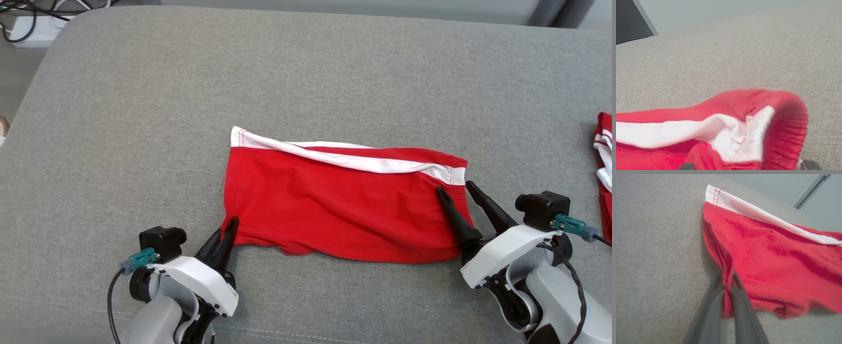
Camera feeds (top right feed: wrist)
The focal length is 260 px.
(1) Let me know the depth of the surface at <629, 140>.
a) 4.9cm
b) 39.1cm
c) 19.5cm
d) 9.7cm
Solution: c)
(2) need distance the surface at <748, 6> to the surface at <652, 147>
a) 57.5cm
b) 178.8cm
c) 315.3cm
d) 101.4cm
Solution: a)
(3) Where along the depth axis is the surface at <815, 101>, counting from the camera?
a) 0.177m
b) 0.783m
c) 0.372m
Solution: a)
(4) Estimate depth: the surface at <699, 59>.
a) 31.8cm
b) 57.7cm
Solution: a)
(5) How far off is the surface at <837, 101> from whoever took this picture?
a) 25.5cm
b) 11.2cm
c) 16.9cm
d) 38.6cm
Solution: c)
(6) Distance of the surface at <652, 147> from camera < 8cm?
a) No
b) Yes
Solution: a)
